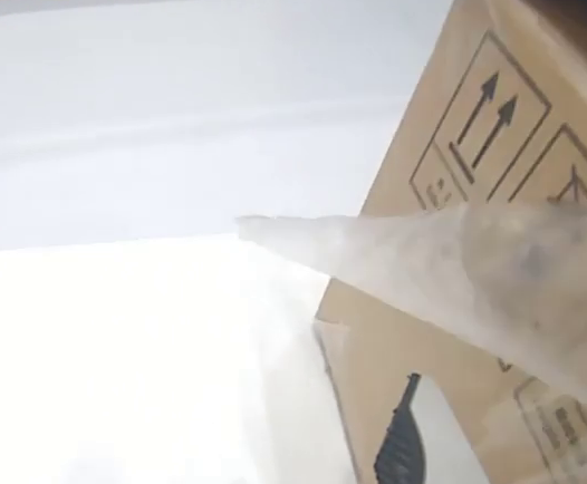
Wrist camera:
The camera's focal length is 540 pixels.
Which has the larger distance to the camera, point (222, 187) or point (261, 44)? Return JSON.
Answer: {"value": "point (261, 44)"}
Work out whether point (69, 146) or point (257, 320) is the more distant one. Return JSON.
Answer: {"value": "point (69, 146)"}
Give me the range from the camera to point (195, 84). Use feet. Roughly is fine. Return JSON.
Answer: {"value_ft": 5}
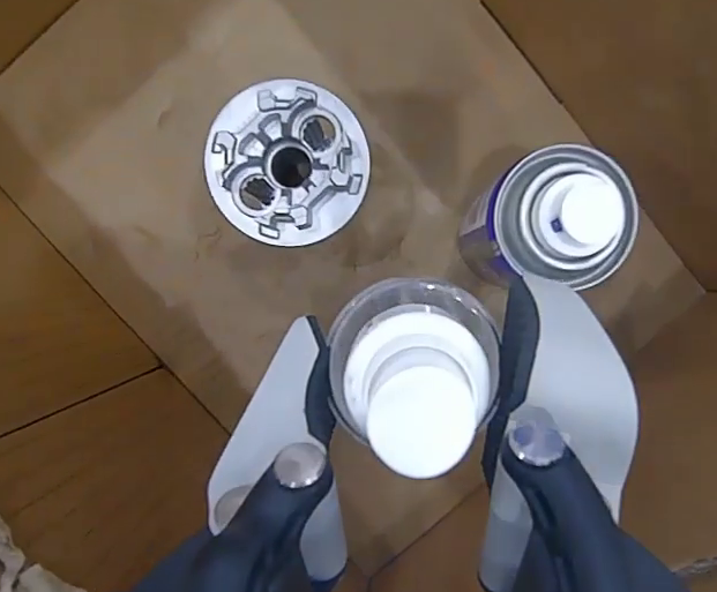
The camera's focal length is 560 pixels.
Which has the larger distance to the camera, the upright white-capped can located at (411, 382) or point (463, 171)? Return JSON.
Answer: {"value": "point (463, 171)"}
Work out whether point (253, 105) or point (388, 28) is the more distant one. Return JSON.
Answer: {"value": "point (388, 28)"}
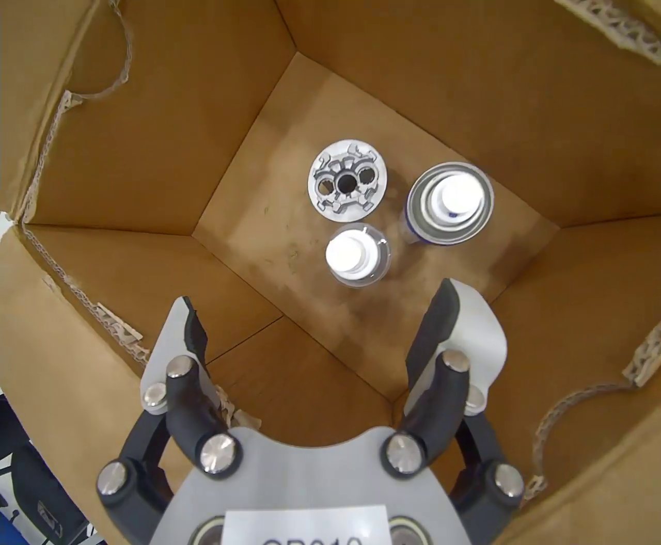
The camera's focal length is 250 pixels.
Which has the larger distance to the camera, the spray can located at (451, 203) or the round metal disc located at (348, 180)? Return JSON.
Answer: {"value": "round metal disc"}
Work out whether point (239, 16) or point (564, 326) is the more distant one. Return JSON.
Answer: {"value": "point (239, 16)"}
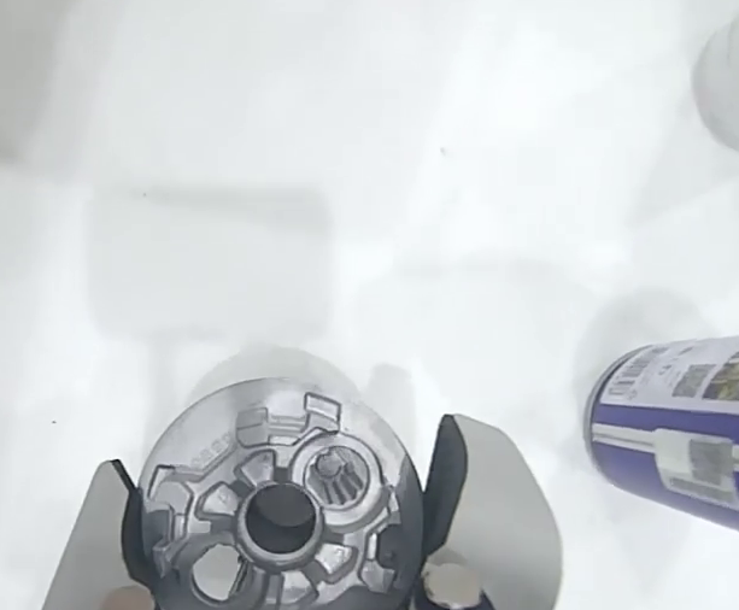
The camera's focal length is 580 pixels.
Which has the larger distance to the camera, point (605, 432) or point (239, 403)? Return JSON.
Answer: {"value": "point (605, 432)"}
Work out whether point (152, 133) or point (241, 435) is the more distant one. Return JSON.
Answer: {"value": "point (152, 133)"}
